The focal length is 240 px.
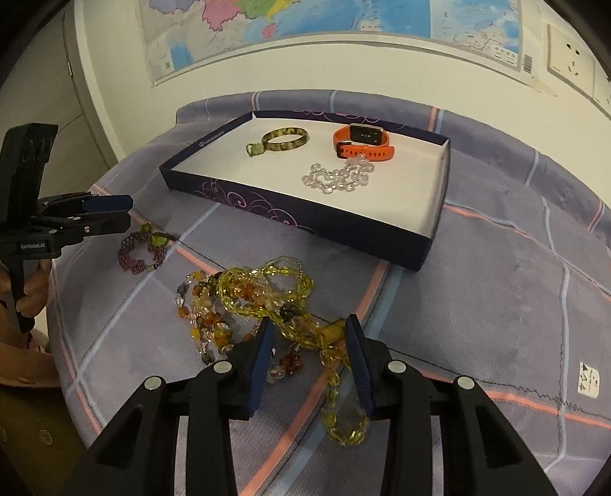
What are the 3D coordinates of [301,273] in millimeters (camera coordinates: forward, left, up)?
(154, 3, -17)

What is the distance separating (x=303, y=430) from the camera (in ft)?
0.296

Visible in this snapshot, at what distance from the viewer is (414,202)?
0.622 ft

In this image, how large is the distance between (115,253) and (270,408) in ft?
0.726

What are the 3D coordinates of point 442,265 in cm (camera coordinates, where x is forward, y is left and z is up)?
(14.5, -9.5, -1.1)

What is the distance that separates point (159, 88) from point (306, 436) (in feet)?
2.942

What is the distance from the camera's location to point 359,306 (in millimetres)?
134

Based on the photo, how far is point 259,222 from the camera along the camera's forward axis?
7.59 inches

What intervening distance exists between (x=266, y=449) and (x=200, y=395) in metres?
0.061

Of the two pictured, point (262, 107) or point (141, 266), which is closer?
point (141, 266)

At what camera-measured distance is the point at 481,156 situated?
0.253 metres

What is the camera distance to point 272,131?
302 millimetres

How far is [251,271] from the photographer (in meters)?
0.159

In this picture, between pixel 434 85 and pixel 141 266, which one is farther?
pixel 434 85

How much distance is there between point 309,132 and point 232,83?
0.984 ft

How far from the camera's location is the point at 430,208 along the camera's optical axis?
0.595 feet

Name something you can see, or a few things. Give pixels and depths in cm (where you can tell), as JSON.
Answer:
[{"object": "clear bead bracelet", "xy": [337, 176]}, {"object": "orange watch", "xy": [363, 141]}, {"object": "green bangle", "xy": [286, 138]}, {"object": "dark blue box lid tray", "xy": [290, 213], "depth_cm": 17.2}, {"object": "small white label", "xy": [588, 377]}]

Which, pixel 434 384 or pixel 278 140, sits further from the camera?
pixel 278 140
